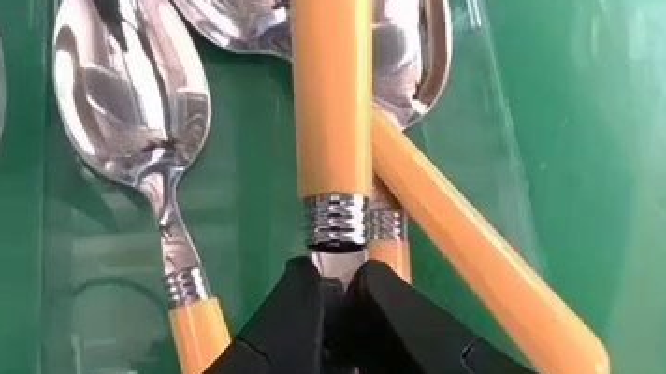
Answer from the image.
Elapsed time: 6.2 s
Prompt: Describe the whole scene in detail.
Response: Several metal spoons with orange handles and ribbed metal collars lie at different angles over a green surface, with what looks like clear plastic around them. Dark gripper fingers reach in from the bottom edge, at the end of an upright orange handle in the middle. The metal parts are shiny and show bright reflections.

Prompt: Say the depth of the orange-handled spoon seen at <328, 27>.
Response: 106 mm.

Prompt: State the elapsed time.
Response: 6.2 s

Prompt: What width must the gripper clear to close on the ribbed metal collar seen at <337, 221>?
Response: 11 mm.

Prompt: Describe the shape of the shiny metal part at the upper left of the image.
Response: It is an elongated oval bowl that narrows to a thin neck.

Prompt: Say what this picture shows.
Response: It shows a close-up of orange-handled metal spoons on a green background, with a black gripper at the bottom.

